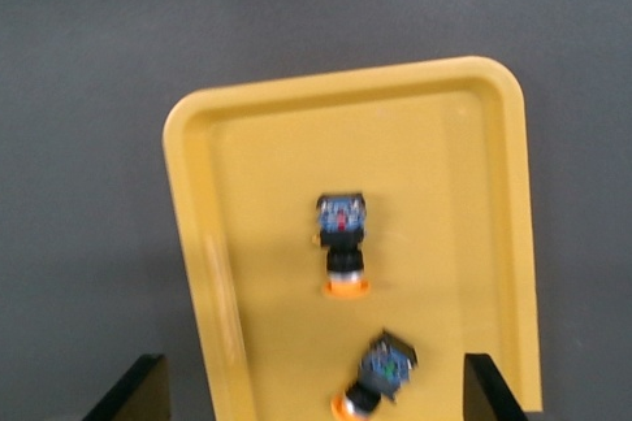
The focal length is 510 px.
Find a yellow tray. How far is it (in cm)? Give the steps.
Position in the image: (427, 137)
Opposite edges: (193, 299), (532, 258)
Size in pixels = √((532 − 193)² + (299 − 258)²) = 341 px
Actual size ≈ 26.3 cm
Distance from the camera = focal length × actual size ÷ size in pixels = 510 × 26.3 ÷ 341 = 39.3 cm
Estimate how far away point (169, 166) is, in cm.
37.7
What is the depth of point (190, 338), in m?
0.440
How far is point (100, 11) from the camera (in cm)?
39.4
